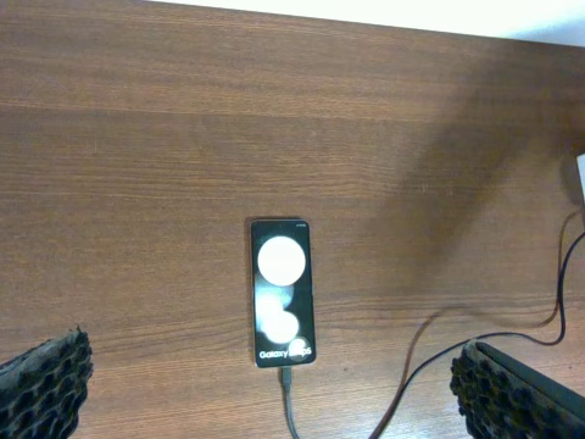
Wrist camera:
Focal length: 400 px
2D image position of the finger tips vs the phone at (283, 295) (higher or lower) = lower
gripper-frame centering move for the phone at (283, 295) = right 0.1 in, down 8.1 in
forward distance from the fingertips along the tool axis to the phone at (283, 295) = 11.8 in
